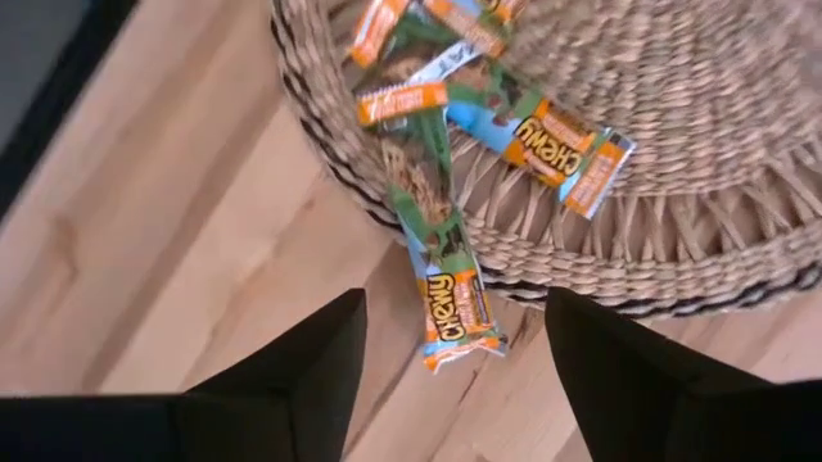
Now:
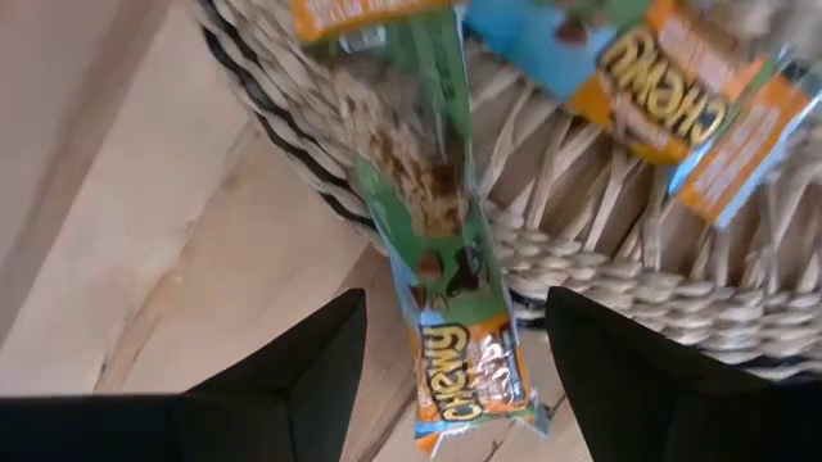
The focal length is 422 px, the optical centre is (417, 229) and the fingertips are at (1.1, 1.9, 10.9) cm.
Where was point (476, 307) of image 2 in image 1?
[458, 263]
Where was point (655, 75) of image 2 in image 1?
[542, 140]
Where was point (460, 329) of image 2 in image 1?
[449, 276]
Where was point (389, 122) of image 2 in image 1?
[410, 165]
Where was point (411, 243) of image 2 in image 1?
[422, 228]
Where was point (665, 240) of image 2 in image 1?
[566, 233]
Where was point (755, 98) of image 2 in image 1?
[598, 152]
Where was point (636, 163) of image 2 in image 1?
[545, 188]
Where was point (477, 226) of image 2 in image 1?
[456, 218]
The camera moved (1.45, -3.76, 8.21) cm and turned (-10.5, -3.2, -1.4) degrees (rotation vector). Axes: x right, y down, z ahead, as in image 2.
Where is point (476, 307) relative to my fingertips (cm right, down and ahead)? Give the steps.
Match in image 1: (458, 263)
Lens distortion: small
Without the rotation = (458, 263) rotated by (10.5, 3.2, 1.4) degrees = (482, 187)
Parallax in y = 187 - 307 = -120 px
Pixels from centre = 187 - 229 = -42 px
Depth = (focal length * move down - pixels from centre * move ahead) / parallax = (422 * (-3.76) - (-42) * 8.21) / (-120) = (-1586.72 - (-344.82)) / (-120) = -1241.9 / (-120) = 10.3 cm
Right of the camera = (x - centre x) * depth / focal length = (476 - 417) * 10.3 / 422 = 1.4 cm
Down from the camera = (y - centre y) * depth / focal length = (307 - 229) * 10.3 / 422 = 1.9 cm
From the fingertips = (right, down, depth) - fingertips = (1.4, 1.9, 10.3) - (1.1, 1.9, 10.9) = (0.3, 0.0, -0.6) cm
Between the fingers? yes
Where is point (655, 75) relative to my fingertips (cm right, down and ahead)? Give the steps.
Match in image 1: (542, 140)
Lens distortion: small
Without the rotation = (542, 140) rotated by (10.5, 3.2, 1.4) degrees = (580, 56)
Parallax in x = 580 - 655 = -75 px
Pixels from centre = 580 - 417 = 163 px
Depth = (focal length * move right - pixels from centre * move ahead) / parallax = (422 * 1.45 - 163 * 8.21) / (-75) = (611.9 - 1338.23) / (-75) = -726.33 / (-75) = 9.7 cm
Right of the camera = (x - centre x) * depth / focal length = (655 - 417) * 9.7 / 422 = 5.5 cm
Down from the camera = (y - centre y) * depth / focal length = (75 - 229) * 9.7 / 422 = -3.5 cm
From the fingertips = (right, down, depth) - fingertips = (5.5, -3.5, 9.7) - (1.1, 1.9, 10.9) = (4.4, -5.4, -1.2) cm
Between the fingers? no
